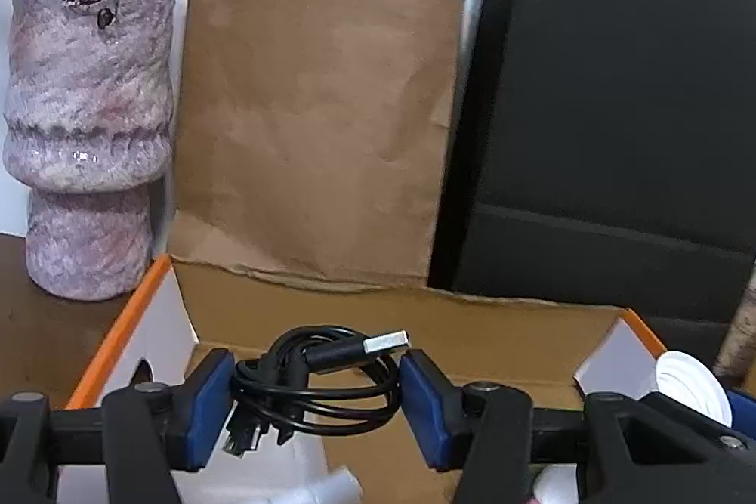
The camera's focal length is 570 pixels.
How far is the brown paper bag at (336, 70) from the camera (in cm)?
42.4
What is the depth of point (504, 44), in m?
0.33
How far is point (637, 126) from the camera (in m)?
0.33
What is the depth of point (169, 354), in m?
0.32
